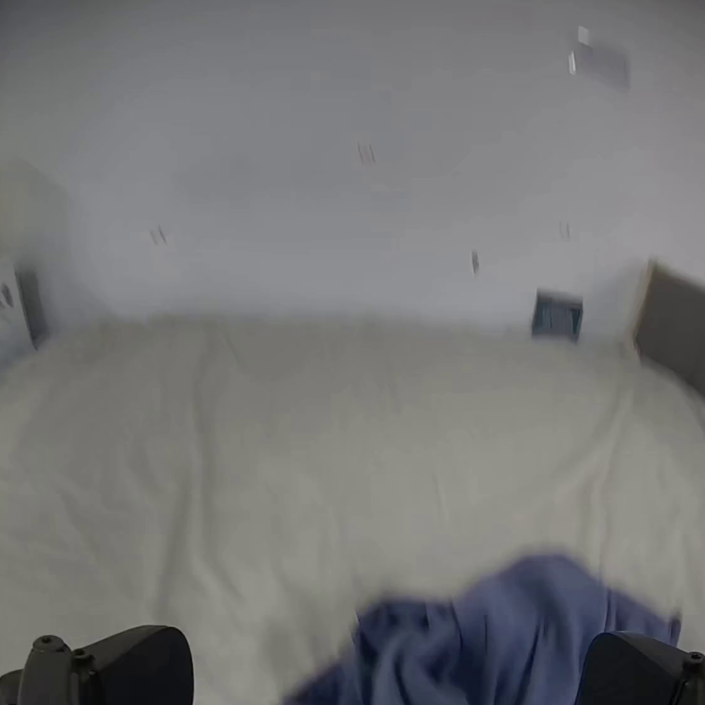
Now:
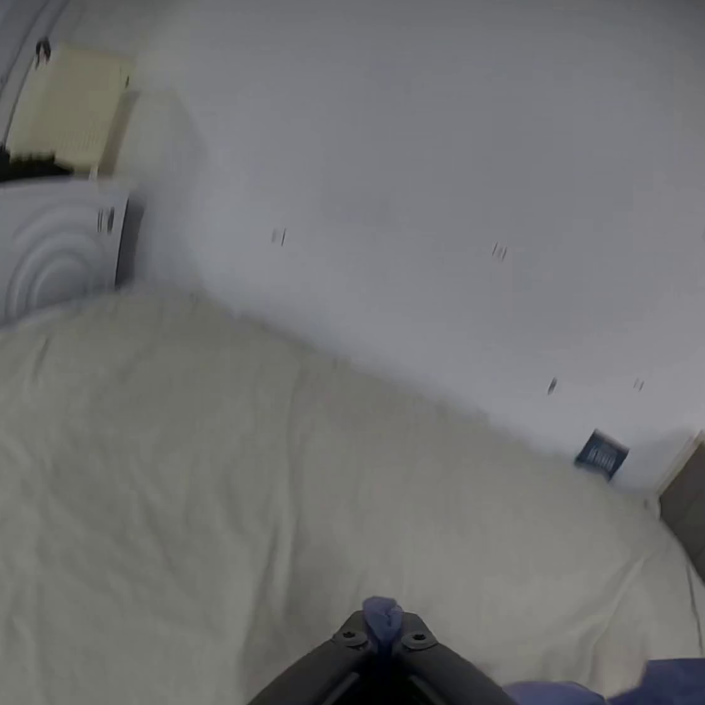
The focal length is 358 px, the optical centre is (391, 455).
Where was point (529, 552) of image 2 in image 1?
[489, 417]
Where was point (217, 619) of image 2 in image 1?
[136, 579]
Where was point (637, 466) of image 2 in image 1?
[600, 313]
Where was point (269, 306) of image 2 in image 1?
[174, 302]
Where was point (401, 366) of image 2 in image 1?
[317, 303]
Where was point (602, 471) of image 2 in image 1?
[565, 332]
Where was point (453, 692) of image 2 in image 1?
on the gripper
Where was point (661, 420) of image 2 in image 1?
[604, 260]
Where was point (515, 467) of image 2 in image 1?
[459, 348]
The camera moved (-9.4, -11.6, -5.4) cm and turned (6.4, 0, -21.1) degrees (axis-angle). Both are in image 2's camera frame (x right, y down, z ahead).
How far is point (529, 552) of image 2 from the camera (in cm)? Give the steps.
Same point in image 1: (489, 417)
Lens distortion: too large to triangulate
Depth ~ 60.0 cm
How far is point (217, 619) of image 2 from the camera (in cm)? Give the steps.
Same point in image 1: (136, 579)
Lens distortion: too large to triangulate
Depth ~ 31.5 cm
